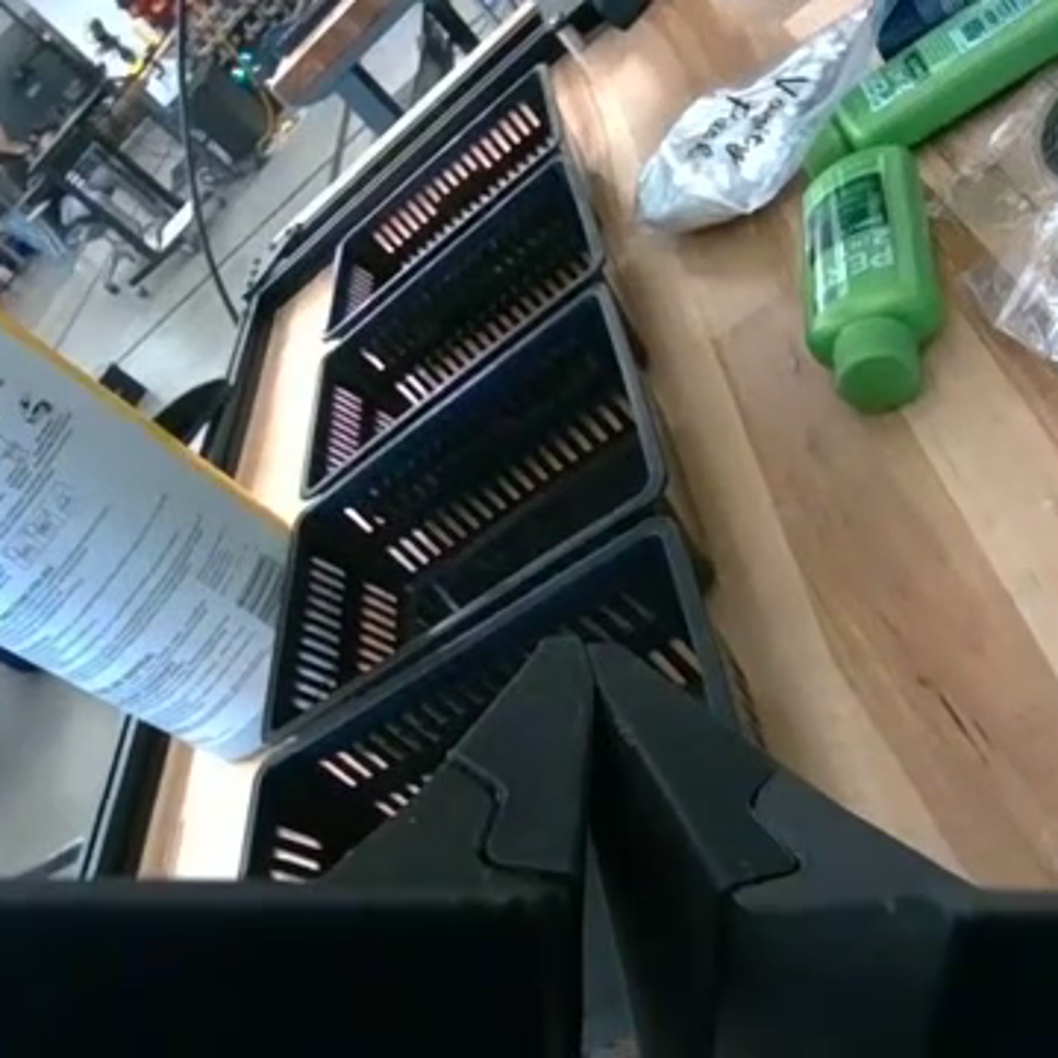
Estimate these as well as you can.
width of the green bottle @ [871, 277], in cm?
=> 3.6 centimetres
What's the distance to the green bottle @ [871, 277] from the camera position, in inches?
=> 10.9 inches
